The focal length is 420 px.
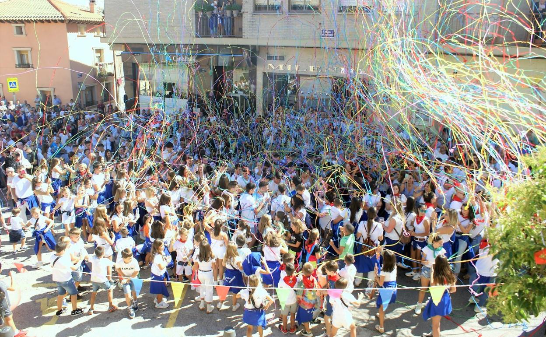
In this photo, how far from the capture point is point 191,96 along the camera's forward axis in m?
16.2

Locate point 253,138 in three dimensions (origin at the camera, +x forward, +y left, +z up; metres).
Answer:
(11.66, 0.53, 0.84)

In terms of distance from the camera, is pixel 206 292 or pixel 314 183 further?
pixel 314 183

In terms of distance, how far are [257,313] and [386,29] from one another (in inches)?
256

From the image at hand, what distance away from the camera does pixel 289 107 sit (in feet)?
45.2

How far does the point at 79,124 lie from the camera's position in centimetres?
1362

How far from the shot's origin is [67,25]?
23453 mm

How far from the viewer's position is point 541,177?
349cm

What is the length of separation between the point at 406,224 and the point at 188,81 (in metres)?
11.9

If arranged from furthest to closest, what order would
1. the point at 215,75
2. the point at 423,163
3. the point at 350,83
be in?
the point at 215,75 → the point at 350,83 → the point at 423,163

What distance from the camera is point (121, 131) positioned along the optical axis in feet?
42.8

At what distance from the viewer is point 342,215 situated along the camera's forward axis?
686 centimetres

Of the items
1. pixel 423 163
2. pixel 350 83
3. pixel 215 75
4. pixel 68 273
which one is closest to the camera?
pixel 68 273

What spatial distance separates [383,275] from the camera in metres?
5.57

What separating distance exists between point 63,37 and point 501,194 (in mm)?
25220

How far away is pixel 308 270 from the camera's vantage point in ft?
17.5

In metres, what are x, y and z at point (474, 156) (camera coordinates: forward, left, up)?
(9.17, -4.38, 0.25)

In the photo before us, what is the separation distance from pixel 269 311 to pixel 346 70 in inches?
319

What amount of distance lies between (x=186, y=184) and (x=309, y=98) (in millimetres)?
7600

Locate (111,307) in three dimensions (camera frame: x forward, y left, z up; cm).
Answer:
(621, 238, -204)

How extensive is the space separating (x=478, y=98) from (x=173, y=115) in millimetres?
8548

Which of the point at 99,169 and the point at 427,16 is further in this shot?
the point at 427,16

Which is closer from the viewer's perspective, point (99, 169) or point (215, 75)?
point (99, 169)
